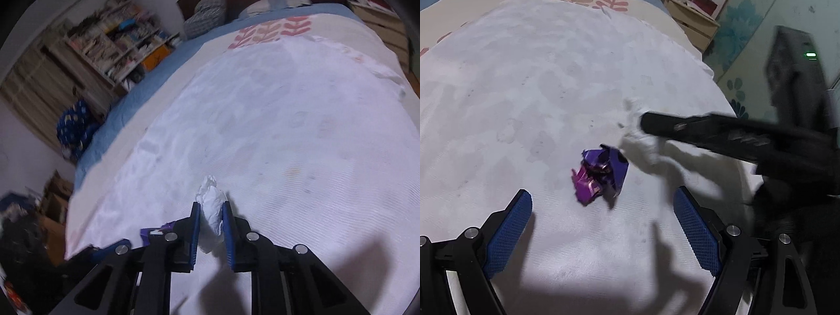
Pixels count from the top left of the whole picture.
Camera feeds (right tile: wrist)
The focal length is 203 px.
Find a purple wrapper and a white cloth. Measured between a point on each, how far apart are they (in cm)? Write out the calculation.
Purple wrapper: at (599, 176), depth ~ 14.5 cm
White cloth: at (502, 92), depth ~ 20.5 cm
Difference across the image ~ 13.6 cm
Depth difference = 20.5 - 14.5 = 6.0 cm
Straight-line distance = sqrt(difference across the image**2 + depth difference**2) = sqrt(13.6**2 + 6.0**2) = 14.9 cm
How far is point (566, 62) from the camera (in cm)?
27.8
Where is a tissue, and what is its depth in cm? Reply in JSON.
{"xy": [639, 142], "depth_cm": 18.9}
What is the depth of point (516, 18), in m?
0.346
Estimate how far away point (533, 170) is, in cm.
15.5
